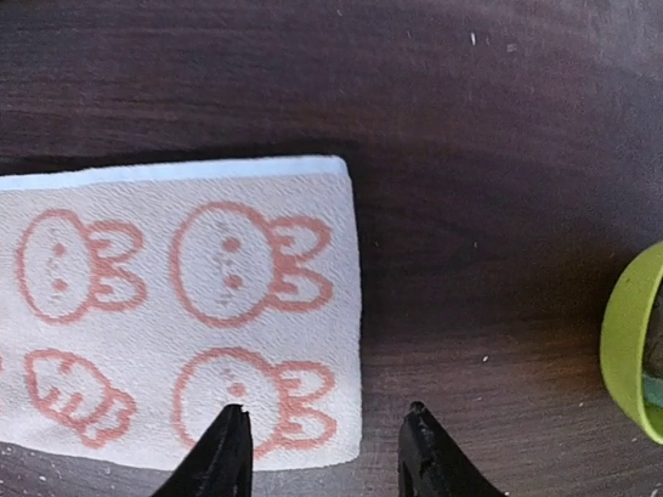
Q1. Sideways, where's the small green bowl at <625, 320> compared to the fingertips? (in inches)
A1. About 5 in to the right.

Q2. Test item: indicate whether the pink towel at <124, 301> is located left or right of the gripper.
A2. From what I can see, left.

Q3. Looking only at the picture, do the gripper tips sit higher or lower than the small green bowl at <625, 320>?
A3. In the picture, the gripper tips appear lower than the small green bowl at <625, 320>.

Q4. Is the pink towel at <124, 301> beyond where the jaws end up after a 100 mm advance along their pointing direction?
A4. no

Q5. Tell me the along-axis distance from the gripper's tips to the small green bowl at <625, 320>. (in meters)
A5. About 0.05 m, forward only.

